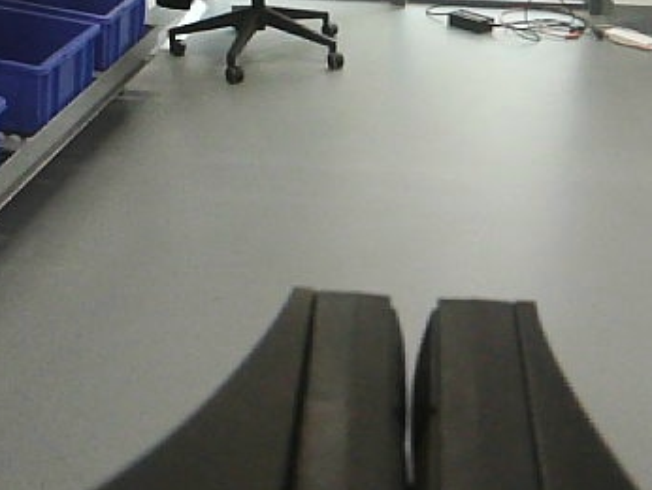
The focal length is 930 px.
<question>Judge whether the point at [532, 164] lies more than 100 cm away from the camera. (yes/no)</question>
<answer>yes</answer>
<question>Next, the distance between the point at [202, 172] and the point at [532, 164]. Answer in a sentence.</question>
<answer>The actual distance between the point at [202, 172] and the point at [532, 164] is close to 86 cm.</answer>
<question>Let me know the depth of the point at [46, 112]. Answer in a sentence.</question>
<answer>The distance between the lens and the point at [46, 112] is 212 cm.</answer>
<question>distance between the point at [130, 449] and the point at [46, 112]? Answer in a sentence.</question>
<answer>As the crow flies, the point at [130, 449] to the point at [46, 112] is 92 cm.</answer>
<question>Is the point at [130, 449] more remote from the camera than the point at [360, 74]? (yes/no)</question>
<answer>no</answer>
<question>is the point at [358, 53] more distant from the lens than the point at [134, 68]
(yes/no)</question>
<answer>yes</answer>
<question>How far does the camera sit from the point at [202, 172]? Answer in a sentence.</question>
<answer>From the viewpoint of this photo, the point at [202, 172] is 240 cm away.</answer>
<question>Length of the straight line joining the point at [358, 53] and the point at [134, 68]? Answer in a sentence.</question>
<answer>The point at [358, 53] and the point at [134, 68] sit about 87 cm from each other.</answer>
